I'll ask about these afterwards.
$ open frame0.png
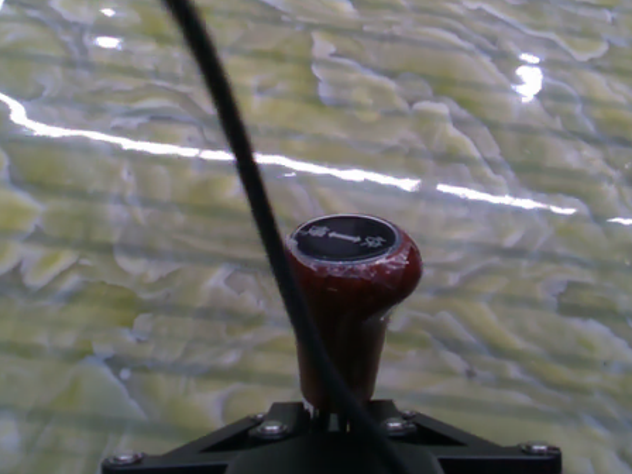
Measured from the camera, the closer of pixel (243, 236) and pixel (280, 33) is pixel (243, 236).
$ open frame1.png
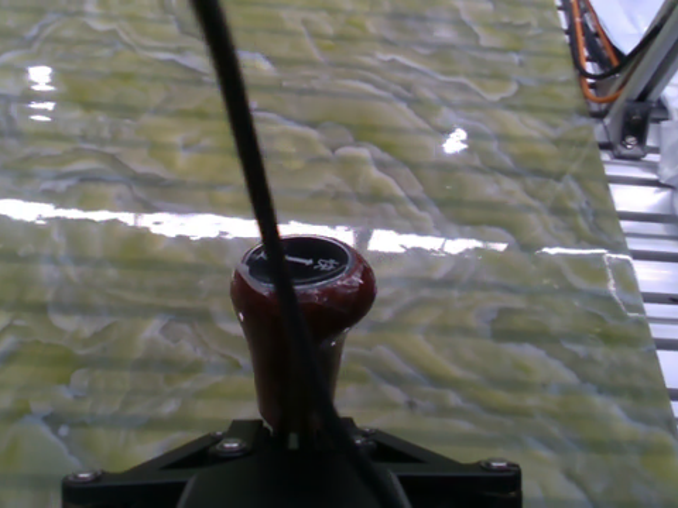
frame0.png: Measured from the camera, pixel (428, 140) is 52.3 centimetres away.
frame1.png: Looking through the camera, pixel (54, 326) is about 43.8 centimetres away.
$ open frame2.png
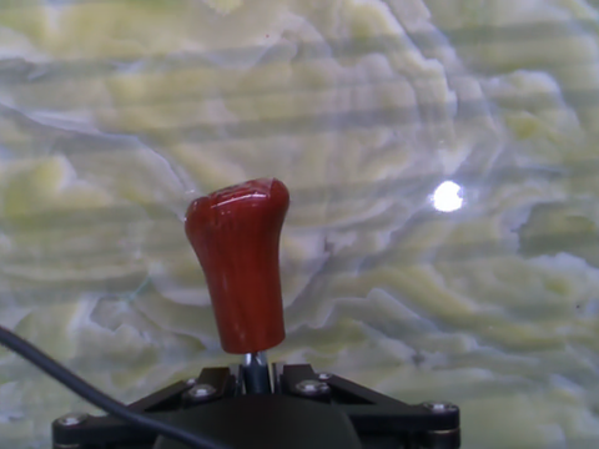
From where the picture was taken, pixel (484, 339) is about 33.0 centimetres away.
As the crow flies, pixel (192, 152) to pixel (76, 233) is 7.7 centimetres.
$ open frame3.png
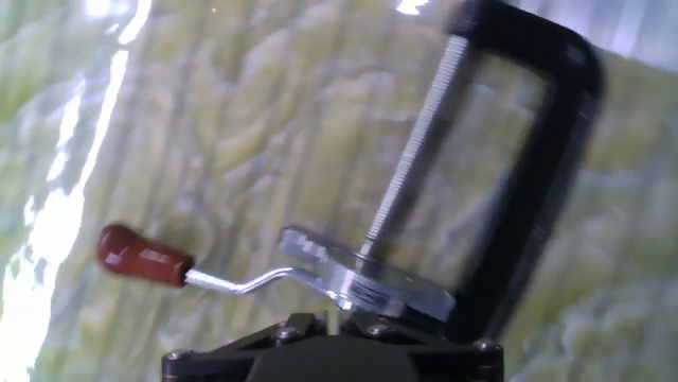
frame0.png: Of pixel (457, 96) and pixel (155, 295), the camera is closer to pixel (155, 295).
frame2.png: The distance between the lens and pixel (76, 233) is 30.1 centimetres.
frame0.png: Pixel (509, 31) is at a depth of 58.5 centimetres.
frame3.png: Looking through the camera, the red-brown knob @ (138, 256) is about 38.3 centimetres away.
